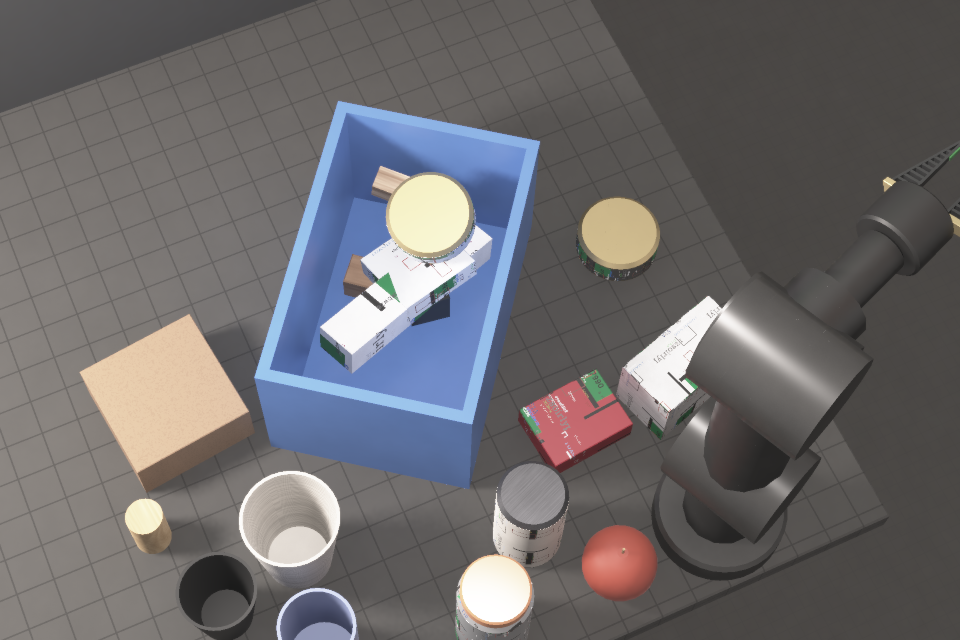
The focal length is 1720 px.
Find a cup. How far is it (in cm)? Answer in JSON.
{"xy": [291, 527], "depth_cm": 165.9}
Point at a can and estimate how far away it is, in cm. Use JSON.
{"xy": [430, 217], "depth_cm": 165.3}
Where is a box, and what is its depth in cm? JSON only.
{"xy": [664, 374], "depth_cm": 166.1}
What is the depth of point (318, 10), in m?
1.921
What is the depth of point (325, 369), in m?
1.732
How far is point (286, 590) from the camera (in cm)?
163.7
